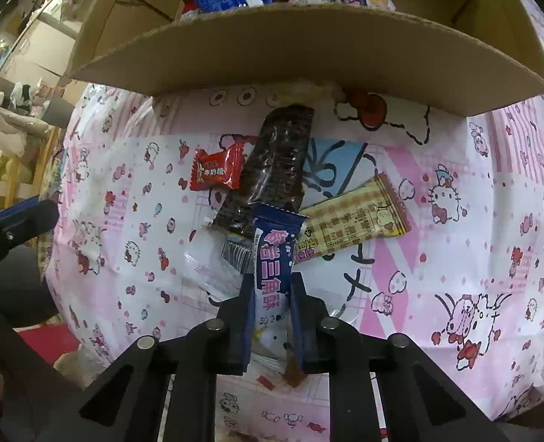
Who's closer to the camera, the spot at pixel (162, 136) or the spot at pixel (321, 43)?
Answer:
The spot at pixel (321, 43)
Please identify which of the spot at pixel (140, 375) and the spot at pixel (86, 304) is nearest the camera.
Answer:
The spot at pixel (140, 375)
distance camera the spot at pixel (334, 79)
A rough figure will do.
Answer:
Approx. 12cm
